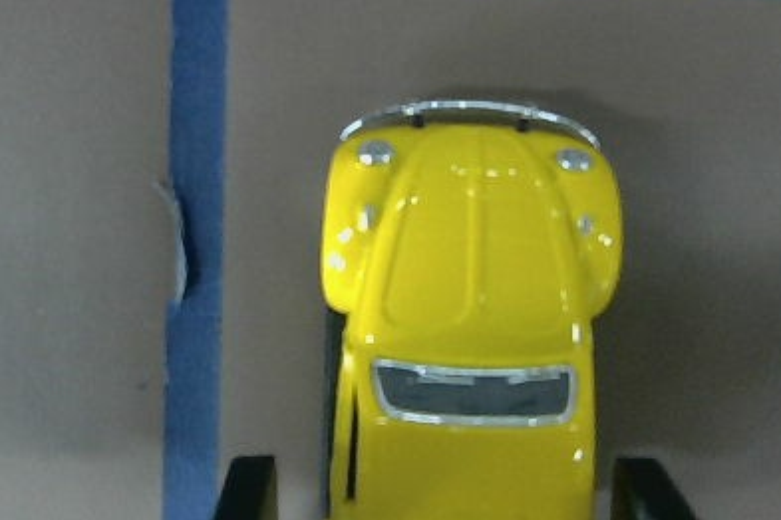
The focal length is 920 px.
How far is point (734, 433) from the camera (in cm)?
17.5
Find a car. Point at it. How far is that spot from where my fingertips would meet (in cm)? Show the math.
Where the fingertips would meet: at (442, 505), depth ~ 16.0 cm
Car: at (473, 211), depth ~ 14.3 cm
Forward = object depth - fingertip depth = 14.3 - 16.0 = -1.7 cm
Right of the fingertips ~ 0.4 cm
Down from the fingertips ~ -5.2 cm
Straight-line distance = sqrt(forward**2 + right**2 + down**2) = sqrt((-1.7)**2 + 0.4**2 + (-5.2)**2) = 5.5 cm
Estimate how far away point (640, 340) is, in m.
0.173
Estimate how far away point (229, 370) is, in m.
0.173
